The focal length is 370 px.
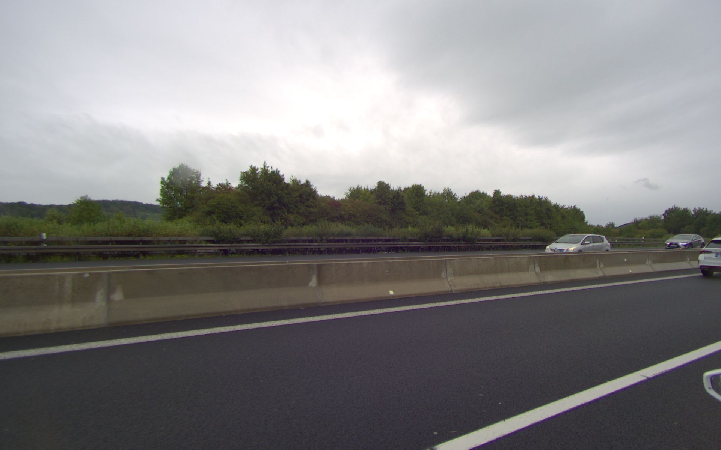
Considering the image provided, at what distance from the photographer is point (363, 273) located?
26.5 ft

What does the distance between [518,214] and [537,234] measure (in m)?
47.4

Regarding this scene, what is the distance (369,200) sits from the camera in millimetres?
62910

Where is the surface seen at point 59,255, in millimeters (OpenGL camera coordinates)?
(-15130, -1321, -18450)

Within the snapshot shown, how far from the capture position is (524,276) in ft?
35.0

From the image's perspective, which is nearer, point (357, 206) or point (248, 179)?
point (248, 179)

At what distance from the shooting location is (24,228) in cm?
1721

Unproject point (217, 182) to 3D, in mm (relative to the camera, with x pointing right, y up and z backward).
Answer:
(-19947, 6062, -50822)

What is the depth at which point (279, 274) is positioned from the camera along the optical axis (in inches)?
280

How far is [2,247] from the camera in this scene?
16.4 m

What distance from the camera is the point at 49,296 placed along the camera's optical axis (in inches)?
211

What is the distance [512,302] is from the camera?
762cm

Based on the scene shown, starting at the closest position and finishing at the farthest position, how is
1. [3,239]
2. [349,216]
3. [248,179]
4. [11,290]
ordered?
[11,290] < [3,239] < [248,179] < [349,216]

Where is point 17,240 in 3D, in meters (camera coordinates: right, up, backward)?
(-17.19, -0.59, -18.36)

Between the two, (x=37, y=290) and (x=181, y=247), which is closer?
(x=37, y=290)

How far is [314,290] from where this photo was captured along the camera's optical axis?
24.1ft

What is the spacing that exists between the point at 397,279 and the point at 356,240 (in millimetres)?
17300

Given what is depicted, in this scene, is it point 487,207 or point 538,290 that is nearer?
point 538,290

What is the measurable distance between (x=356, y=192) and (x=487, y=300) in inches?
2529

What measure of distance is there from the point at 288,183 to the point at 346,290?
149 ft

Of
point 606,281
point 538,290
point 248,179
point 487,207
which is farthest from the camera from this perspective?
point 487,207

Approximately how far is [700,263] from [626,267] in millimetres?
2109

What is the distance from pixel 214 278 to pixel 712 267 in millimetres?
15574
